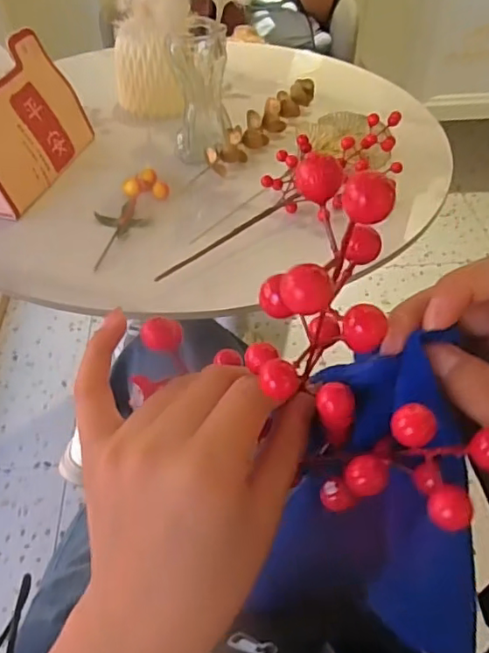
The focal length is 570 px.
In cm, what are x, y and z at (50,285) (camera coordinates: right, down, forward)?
(-18.7, -3.9, 54.9)

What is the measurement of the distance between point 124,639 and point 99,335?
0.377ft

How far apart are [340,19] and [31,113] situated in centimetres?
91.2

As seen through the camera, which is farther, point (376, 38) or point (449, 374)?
point (376, 38)

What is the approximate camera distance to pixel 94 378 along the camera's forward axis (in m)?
0.232

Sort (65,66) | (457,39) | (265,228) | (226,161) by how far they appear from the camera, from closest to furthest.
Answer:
(265,228) → (226,161) → (65,66) → (457,39)

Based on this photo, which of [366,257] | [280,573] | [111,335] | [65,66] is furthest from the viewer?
[65,66]

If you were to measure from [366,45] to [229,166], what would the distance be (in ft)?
5.616

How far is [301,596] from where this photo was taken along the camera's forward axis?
1.102ft

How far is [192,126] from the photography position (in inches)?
27.40

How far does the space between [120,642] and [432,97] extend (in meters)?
1.895

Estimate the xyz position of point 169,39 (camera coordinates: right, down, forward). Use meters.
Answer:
(-0.082, -0.313, 0.624)

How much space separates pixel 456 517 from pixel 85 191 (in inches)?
23.08

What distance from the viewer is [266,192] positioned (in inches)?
25.87

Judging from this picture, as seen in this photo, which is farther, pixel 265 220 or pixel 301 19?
pixel 301 19

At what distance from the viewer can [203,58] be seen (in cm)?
66.5

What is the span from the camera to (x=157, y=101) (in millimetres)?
790

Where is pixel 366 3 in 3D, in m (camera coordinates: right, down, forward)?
(0.428, -1.139, 2.023)

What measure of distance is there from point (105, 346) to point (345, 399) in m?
0.101

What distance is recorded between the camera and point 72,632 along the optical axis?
0.744ft

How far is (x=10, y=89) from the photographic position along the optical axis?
643mm

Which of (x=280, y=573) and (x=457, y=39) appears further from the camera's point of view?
(x=457, y=39)

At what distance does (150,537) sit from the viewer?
19.6cm
